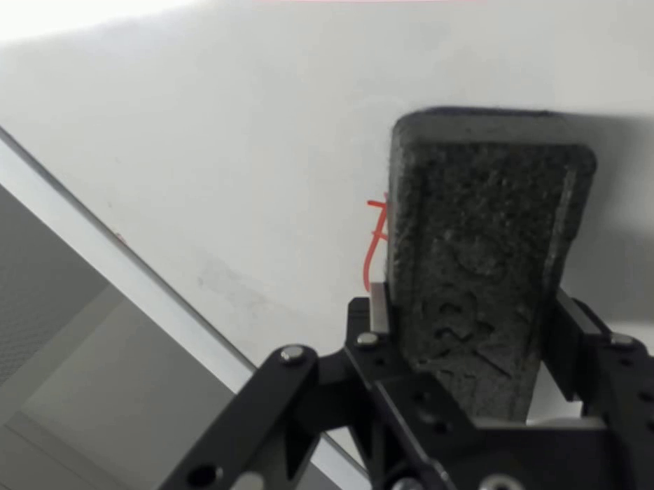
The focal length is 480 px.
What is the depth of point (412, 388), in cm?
9.8
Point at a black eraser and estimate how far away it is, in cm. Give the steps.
Position in the image: (488, 210)
Endpoints: (387, 255), (563, 269)
Apparent span = √((563 − 387)² + (269 − 255)²) = 177 px
True span ≈ 5.0 cm
Distance from the camera = focal length × true span ÷ apparent span = 480 × 5.0 ÷ 177 = 13.6 cm
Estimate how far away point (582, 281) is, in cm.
17.5
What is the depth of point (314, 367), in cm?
11.4
